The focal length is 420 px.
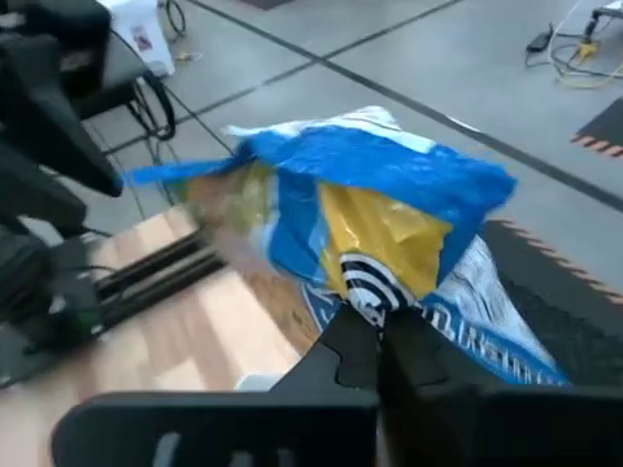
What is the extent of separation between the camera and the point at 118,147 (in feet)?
8.613

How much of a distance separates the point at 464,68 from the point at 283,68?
50.16 inches

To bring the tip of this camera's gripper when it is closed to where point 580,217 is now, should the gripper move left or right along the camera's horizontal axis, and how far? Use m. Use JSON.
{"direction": "right", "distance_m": 1.068}

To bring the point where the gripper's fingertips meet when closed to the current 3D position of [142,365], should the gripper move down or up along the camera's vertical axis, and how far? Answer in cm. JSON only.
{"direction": "down", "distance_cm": 13.4}

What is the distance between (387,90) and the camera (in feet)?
8.615

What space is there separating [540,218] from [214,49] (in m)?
3.030

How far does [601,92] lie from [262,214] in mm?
2737

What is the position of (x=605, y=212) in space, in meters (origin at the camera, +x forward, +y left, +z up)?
(1.625, -1.179, 0.086)

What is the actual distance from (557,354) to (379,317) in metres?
0.735

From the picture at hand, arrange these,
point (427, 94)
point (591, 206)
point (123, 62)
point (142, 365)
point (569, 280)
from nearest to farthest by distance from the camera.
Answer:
point (123, 62), point (142, 365), point (569, 280), point (591, 206), point (427, 94)

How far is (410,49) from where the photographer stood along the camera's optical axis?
301.1cm

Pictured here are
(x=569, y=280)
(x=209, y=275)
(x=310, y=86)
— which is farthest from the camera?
(x=310, y=86)

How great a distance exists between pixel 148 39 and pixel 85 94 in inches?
136.53

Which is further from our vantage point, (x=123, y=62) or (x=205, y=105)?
(x=205, y=105)

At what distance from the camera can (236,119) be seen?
2679 millimetres

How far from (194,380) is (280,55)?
10.581 ft

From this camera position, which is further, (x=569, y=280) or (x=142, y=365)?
(x=569, y=280)

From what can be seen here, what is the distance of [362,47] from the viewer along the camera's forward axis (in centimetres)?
317.7

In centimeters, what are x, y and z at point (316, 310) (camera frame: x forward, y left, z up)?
(10.9, -0.1, -2.0)

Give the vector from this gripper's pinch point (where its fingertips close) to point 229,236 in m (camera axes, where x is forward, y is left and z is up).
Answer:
(0.013, 0.038, 0.019)

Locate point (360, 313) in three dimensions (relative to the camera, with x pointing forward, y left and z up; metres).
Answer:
(0.088, -0.010, -0.017)

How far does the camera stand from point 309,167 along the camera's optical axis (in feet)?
0.310

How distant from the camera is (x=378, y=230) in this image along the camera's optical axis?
0.281 ft

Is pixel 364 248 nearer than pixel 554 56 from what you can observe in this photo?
Yes

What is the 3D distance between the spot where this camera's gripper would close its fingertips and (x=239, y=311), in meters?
0.434

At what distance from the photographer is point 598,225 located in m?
1.590

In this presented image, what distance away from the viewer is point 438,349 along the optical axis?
0.071m
